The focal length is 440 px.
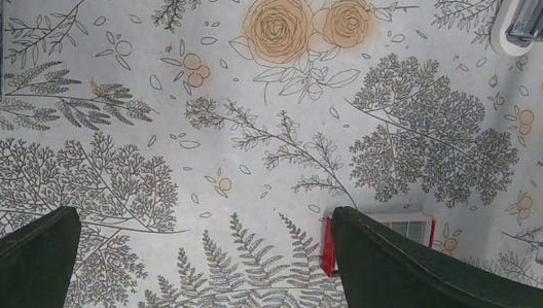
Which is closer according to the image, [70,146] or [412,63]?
[70,146]

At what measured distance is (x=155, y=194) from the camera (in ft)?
0.807

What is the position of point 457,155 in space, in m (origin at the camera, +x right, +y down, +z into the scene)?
(0.117, 0.001, 0.300)

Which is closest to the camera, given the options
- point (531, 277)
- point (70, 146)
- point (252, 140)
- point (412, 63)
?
point (70, 146)

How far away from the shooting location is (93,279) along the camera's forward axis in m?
0.245

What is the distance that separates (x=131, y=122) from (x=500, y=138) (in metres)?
0.236

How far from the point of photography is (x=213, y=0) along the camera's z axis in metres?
0.233

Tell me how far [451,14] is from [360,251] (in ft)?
0.669

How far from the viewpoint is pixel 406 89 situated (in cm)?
27.9

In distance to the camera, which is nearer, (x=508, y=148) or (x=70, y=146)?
(x=70, y=146)

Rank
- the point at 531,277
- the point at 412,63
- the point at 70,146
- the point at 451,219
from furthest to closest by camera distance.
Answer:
1. the point at 531,277
2. the point at 451,219
3. the point at 412,63
4. the point at 70,146

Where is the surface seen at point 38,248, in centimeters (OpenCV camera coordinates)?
(-5.9, 2.4, 10.5)

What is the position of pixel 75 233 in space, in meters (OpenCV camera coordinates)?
(-0.064, 0.026, 0.138)

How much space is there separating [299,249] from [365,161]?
0.224 feet

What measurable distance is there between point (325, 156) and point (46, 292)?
18.9cm

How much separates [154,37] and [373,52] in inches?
4.99

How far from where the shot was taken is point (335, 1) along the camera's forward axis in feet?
0.833

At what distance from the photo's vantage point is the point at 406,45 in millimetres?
273

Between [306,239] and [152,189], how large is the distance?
10.2 centimetres

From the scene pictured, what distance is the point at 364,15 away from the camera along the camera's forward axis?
0.261 m

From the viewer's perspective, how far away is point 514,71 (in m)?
0.300

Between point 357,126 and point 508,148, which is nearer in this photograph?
point 357,126

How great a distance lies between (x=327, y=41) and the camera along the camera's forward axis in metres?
0.257
